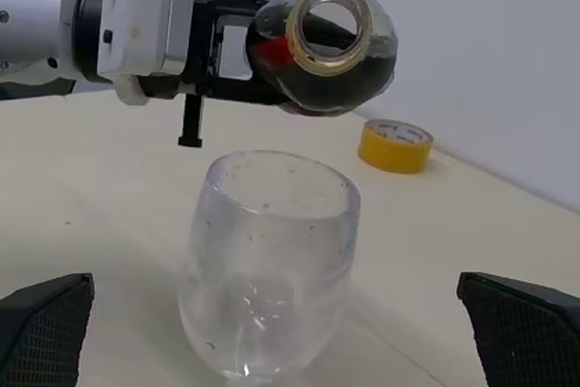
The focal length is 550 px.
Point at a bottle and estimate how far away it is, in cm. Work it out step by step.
Pixel: (330, 64)
Edge pixels: (246, 49), (396, 49)
Size in the image = 396 - 246 = 150 px
Actual size ≈ 6.5 cm
Distance from the camera = focal length × actual size / size in the image = 550 × 6.5 / 150 = 23.8 cm
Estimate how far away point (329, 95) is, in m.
0.235
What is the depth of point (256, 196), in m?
0.218
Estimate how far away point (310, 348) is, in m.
0.219
